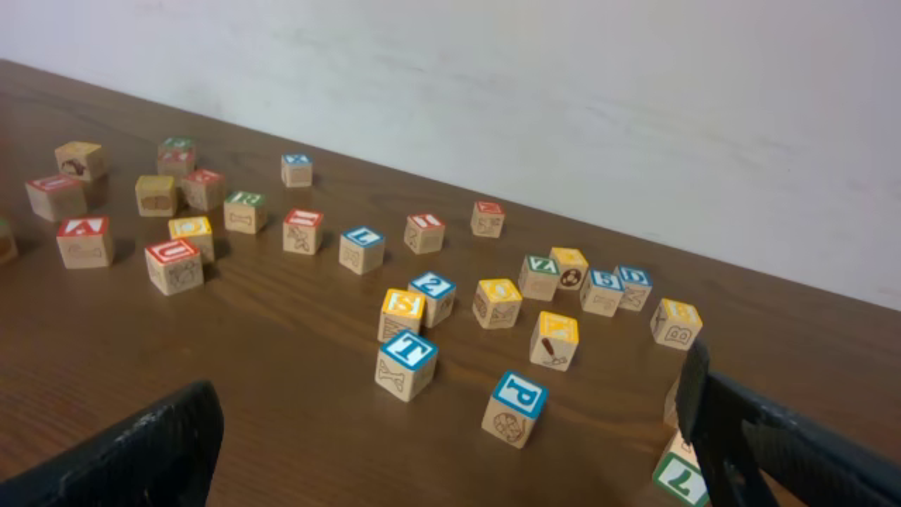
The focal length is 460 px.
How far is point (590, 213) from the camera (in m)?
0.61
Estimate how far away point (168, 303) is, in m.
0.35
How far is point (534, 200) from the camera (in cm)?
62.1
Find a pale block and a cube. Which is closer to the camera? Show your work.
Pale block: at (408, 352), depth: about 30.2 cm
Cube: at (173, 255), depth: about 34.6 cm
Comparison: 30.2 < 34.6
Answer: pale block
